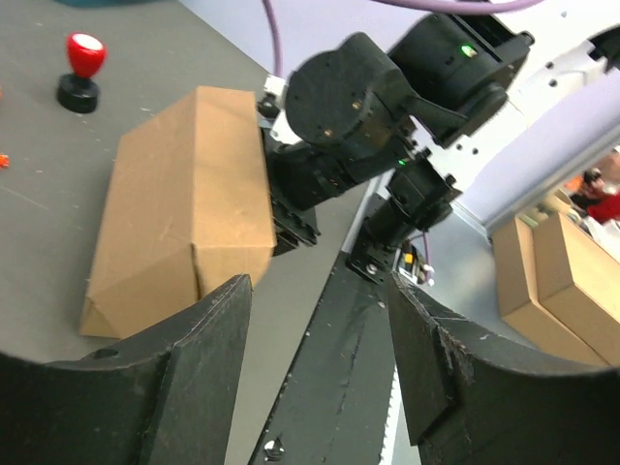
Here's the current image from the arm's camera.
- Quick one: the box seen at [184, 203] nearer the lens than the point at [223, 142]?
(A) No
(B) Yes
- B
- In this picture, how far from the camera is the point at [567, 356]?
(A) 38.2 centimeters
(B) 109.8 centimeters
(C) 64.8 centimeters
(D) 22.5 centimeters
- C
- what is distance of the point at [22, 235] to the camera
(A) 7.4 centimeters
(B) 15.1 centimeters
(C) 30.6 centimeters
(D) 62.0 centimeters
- C
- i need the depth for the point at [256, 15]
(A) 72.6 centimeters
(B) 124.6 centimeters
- A
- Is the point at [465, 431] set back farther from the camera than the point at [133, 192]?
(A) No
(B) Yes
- A
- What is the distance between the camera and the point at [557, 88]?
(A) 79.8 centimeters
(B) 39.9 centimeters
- B
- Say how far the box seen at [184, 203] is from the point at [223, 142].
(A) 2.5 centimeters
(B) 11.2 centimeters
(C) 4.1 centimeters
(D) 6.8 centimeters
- D
